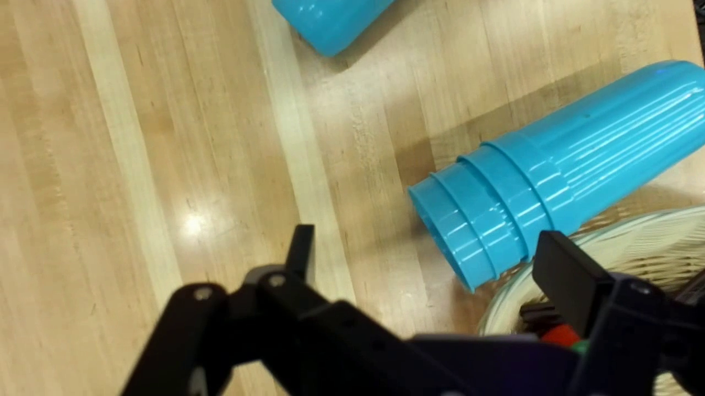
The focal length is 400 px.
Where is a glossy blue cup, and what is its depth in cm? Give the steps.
Pixel: (544, 176)
Endpoints: (546, 117), (602, 210)
Size in pixels = sqrt((602 - 546)^2 + (210 - 117)^2) = 109 px
Actual size: about 6.1 cm
Depth = focal length * actual size / size in pixels = 400 * 6.1 / 109 = 22.4 cm
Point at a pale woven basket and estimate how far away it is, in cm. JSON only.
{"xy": [650, 248], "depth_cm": 26.9}
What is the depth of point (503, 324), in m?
0.26
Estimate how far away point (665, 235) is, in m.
0.26
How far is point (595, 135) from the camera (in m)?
0.22
